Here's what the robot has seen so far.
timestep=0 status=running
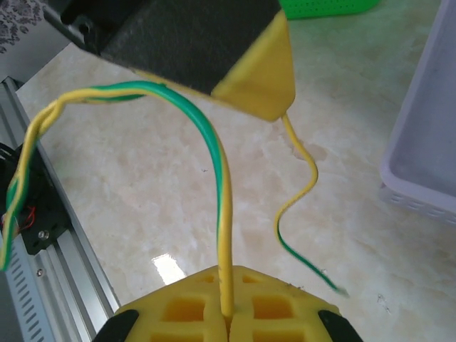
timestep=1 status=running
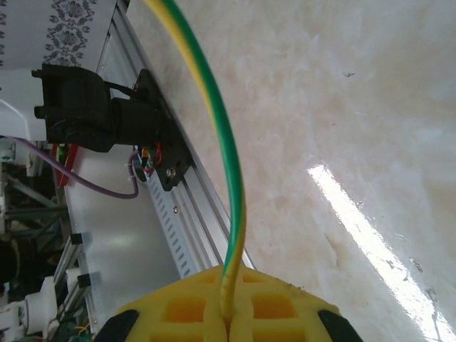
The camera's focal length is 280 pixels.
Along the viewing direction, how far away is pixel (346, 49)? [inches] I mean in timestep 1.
about 8.0 in

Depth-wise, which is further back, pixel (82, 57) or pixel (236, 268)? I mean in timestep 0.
pixel (82, 57)

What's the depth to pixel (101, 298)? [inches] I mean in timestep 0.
about 13.0 in

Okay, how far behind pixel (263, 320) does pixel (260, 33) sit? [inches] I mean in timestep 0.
about 1.1 in

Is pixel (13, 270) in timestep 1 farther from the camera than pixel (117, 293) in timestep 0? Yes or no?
yes

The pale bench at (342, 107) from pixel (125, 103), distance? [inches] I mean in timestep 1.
about 10.4 in

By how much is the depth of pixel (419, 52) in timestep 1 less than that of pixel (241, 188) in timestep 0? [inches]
6.1 in

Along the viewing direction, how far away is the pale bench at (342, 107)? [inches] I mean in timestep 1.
about 8.1 in

